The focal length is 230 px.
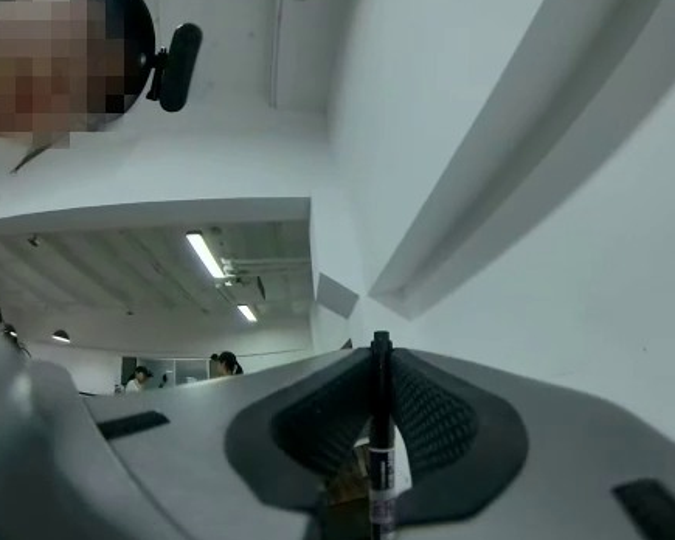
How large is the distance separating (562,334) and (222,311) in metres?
7.466

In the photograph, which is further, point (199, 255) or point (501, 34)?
point (199, 255)

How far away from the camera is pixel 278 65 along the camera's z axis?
141.3cm

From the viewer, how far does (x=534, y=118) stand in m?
0.288

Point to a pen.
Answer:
(377, 460)

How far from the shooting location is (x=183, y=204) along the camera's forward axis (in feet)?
4.213

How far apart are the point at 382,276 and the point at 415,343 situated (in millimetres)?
330

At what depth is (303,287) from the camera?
540.5 centimetres

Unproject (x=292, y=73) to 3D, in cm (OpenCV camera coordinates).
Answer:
(-42.4, -152.9, 148.8)

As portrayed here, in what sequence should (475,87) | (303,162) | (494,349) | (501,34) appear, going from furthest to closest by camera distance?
(303,162), (494,349), (475,87), (501,34)

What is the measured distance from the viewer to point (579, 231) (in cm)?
27.2

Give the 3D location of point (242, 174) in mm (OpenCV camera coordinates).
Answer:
(-618, -583, 1390)

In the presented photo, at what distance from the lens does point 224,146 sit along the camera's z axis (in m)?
1.481

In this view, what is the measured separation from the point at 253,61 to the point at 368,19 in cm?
137.5

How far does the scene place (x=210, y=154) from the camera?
1432 millimetres

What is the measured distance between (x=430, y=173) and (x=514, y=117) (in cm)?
20.8

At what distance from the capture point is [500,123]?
0.302 meters

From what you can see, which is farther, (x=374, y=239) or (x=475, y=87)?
(x=374, y=239)
